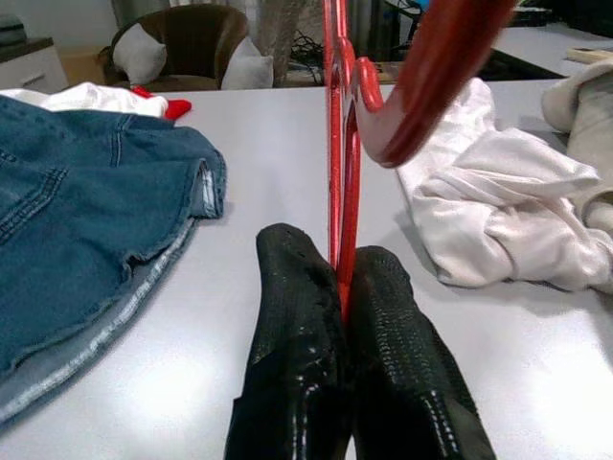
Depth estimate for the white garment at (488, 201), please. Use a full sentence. The white garment at (488, 201) is at a depth of 27.8 centimeters.
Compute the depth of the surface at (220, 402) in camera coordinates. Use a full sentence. The depth of the surface at (220, 402) is 19.9 centimeters.
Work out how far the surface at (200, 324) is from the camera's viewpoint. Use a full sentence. Seen from the camera, the surface at (200, 324) lies at a depth of 24.3 centimeters.
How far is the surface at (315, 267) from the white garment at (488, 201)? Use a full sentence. The vector from the surface at (315, 267) to the white garment at (488, 201) has a length of 24.1 centimeters.
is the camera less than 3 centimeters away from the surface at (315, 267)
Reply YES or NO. NO.
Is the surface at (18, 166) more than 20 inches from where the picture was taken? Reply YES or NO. NO.
